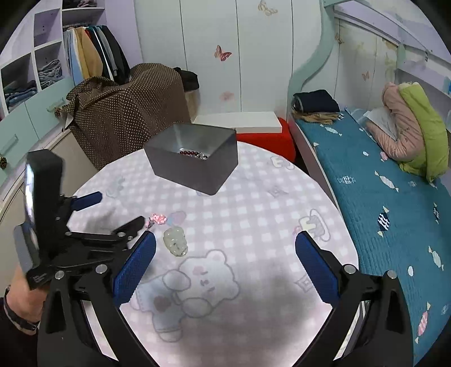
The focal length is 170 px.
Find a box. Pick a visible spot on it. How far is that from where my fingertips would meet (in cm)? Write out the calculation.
Where the fingertips would meet: at (226, 232), depth ≈ 12.9 cm
Box: at (205, 176), depth ≈ 24.5 cm
Ahead = object depth - fingertip depth = 24.5 - 12.9 = 11.6 cm
Right of the fingertips ≈ -2.8 cm
Down from the fingertips ≈ -4.7 cm
Distance = sqrt(ahead^2 + right^2 + down^2) = sqrt(11.6^2 + (-2.8)^2 + (-4.7)^2) = 12.8 cm
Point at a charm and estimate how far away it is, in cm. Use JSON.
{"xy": [174, 240], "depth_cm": 21.1}
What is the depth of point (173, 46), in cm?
95.1
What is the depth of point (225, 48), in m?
0.969
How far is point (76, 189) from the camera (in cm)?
67.9
